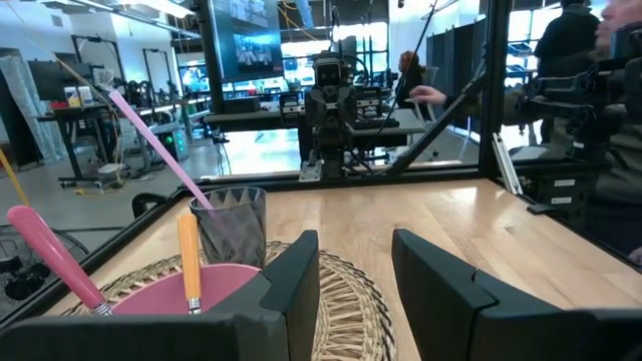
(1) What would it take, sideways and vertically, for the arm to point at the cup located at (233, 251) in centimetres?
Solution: 11.4cm to the left and 14.4cm down
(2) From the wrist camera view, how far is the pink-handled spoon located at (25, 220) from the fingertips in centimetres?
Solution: 26.7cm
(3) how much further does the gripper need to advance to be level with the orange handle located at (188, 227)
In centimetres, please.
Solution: 20.2cm
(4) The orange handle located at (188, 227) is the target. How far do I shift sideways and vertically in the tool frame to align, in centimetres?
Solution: 15.1cm to the left and 10.1cm down
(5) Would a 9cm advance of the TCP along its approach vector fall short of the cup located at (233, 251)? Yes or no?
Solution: yes
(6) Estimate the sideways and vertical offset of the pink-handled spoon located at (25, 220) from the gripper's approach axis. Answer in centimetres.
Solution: 23.3cm to the left and 5.2cm down
